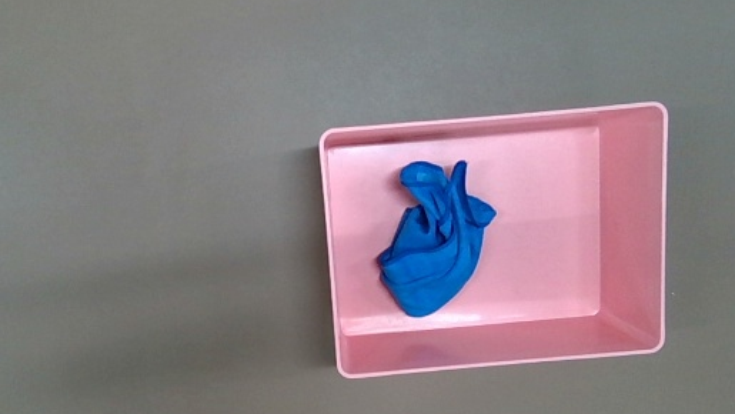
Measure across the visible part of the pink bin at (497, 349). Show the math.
True size: about 33.2 cm
Edge pixels: (329, 254), (666, 226)
Size in the image = sqrt((666 - 329)^2 + (254 - 226)^2) = 338 px
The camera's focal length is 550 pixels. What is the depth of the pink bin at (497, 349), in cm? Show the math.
Distance from the camera = focal length * true size / size in the image = 550 * 33.2 / 338 = 54.0 cm
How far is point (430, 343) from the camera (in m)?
0.603
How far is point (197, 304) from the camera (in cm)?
63.4
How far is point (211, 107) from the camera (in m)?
0.599
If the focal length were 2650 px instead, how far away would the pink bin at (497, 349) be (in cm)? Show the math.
Distance from the camera = focal length * true size / size in the image = 2650 * 33.2 / 338 = 260.3 cm
